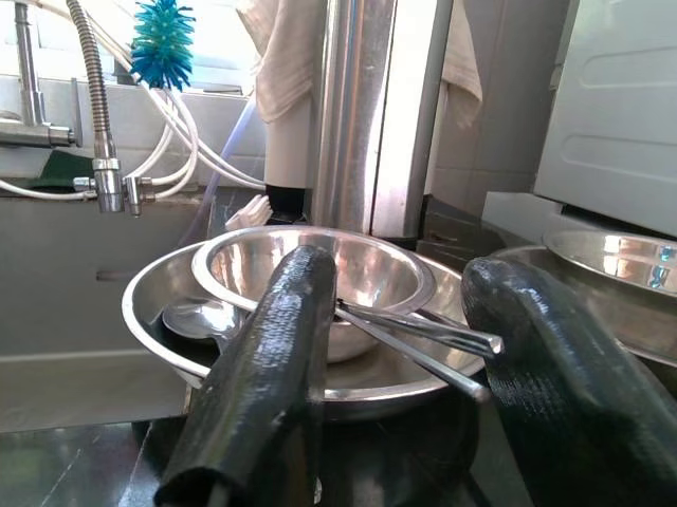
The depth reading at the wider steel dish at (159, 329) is 19.9 cm.
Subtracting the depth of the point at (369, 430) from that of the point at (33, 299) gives 36.5 cm.
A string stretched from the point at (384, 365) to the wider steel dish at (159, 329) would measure 11.0 cm.
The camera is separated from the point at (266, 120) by 46.1 cm.
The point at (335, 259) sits 27.1 cm from the camera.
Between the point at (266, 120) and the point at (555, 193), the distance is 36.6 cm.
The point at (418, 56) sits 36.5 cm from the camera.
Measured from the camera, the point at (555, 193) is 52.8 cm away.
